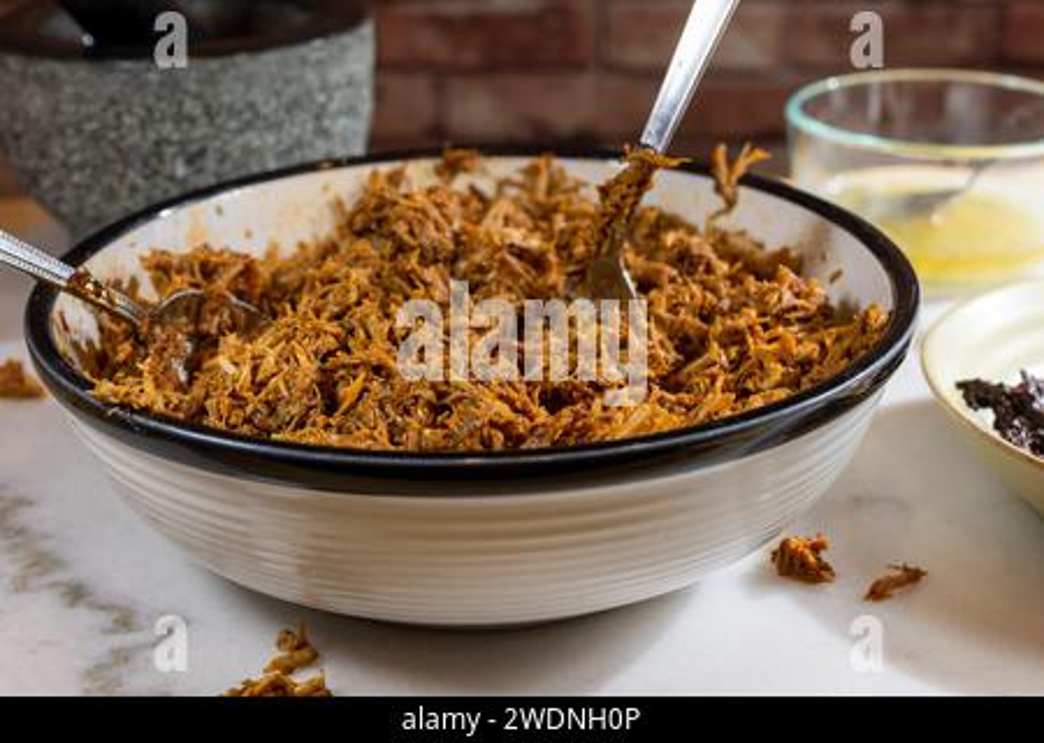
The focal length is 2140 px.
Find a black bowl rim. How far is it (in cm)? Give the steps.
Location: (499, 460)
Edges: (54, 391), (903, 356)
Size in the image = √((903 − 54)² + (391 − 356)²) = 850 px
True size ≈ 24.0 cm
Depth = focal length × true size / size in the image = 2140 × 24.0 / 850 = 60.4 cm
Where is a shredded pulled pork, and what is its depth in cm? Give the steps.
Location: (511, 258)
Edges: (80, 356), (873, 307)
Size in the image = √((873 − 80)² + (356 − 307)²) = 795 px
True size ≈ 27.9 cm
Depth = focal length × true size / size in the image = 2140 × 27.9 / 795 = 75.1 cm
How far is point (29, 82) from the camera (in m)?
0.94
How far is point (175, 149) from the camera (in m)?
0.96
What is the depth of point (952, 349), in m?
0.79
